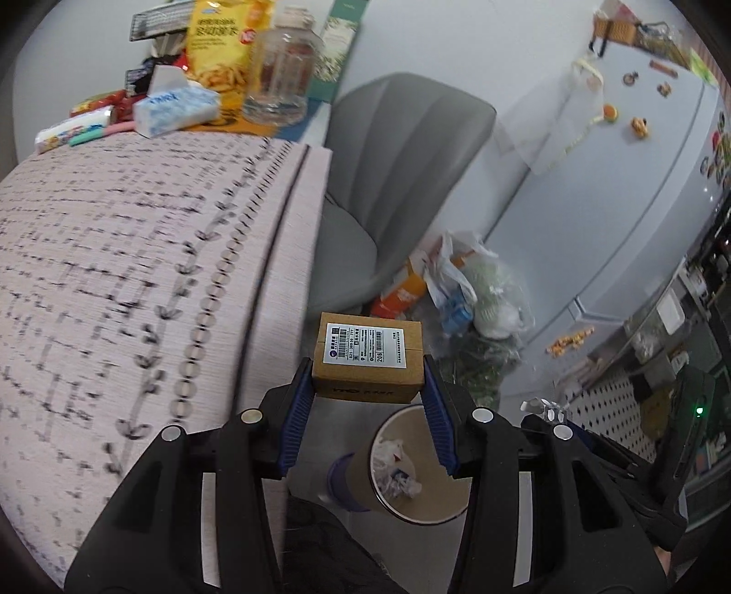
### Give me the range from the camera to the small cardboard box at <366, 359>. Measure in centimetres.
about 11.1 centimetres

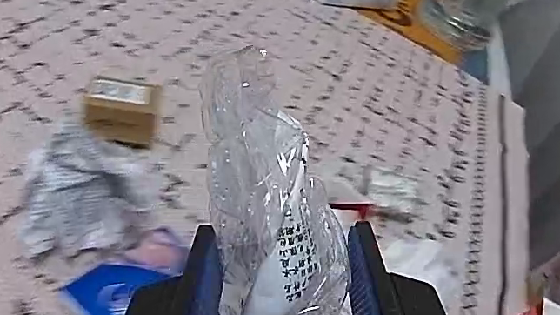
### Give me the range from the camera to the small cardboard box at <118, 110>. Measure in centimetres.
about 31.4 centimetres

